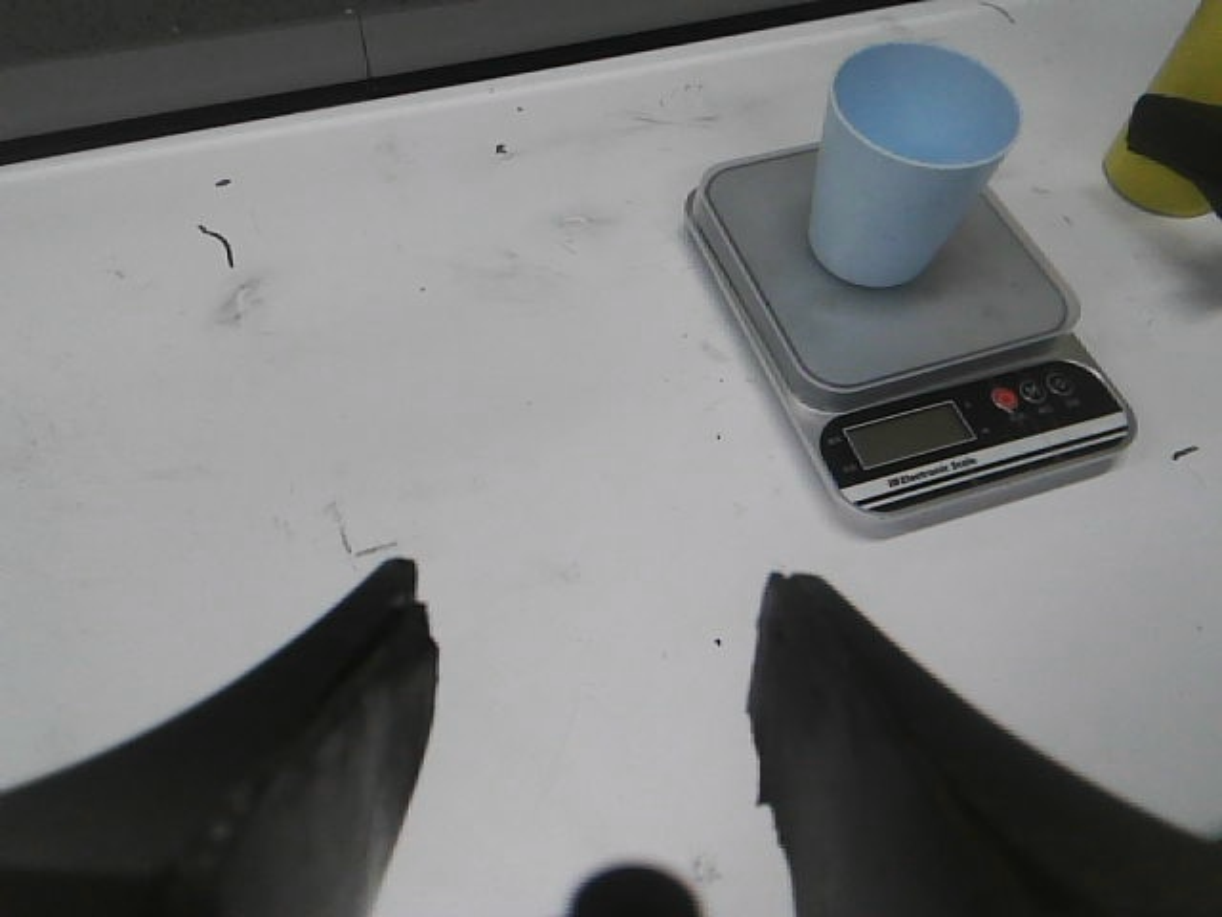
Identify the cup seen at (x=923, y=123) and give its position relative to the camera as x, y, z in centimeters, using the axes x right, y down, z forward.
Answer: (13.6, -12.8, 41.2)
